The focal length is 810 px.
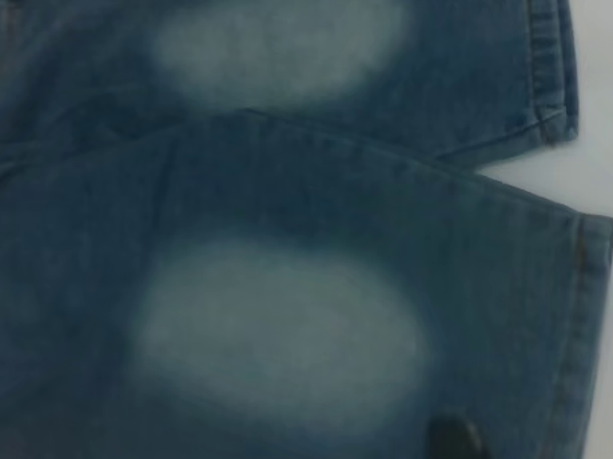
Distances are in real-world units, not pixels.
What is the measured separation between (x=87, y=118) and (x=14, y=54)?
0.306ft

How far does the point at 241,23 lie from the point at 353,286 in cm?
20.7

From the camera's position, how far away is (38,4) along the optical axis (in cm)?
59.7

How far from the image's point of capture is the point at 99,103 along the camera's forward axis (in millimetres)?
541

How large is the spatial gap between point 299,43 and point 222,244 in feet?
0.474

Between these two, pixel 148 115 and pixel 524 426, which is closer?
pixel 524 426

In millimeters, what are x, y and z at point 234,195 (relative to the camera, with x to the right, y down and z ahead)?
(-42, -20, 476)

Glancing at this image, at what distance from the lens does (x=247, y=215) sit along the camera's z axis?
468 mm

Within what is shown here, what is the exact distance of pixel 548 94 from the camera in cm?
45.3

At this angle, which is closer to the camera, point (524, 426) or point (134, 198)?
point (524, 426)

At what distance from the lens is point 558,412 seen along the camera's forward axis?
386 mm

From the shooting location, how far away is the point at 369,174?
45.6 centimetres

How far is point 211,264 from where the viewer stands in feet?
1.520

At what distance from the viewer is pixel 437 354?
1.352 feet

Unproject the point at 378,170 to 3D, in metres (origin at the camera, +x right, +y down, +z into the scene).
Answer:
(0.040, -0.033, 0.456)

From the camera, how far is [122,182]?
0.505 metres

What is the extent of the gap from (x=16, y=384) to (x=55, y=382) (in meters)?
0.026

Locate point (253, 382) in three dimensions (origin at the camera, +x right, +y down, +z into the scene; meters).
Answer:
(-0.028, 0.082, 0.431)

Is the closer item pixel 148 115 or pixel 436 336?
pixel 436 336

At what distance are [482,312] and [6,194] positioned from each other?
1.025ft

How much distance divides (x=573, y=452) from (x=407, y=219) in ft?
0.477
